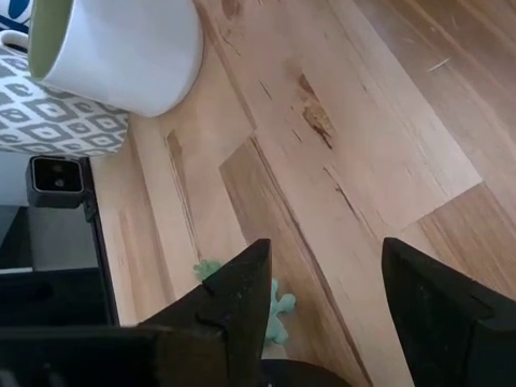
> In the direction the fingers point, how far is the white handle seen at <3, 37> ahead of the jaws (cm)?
21.6 cm.
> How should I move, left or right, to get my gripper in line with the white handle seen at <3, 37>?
Left.
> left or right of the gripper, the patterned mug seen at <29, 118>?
Left.
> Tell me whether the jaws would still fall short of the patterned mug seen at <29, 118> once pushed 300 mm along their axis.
No.
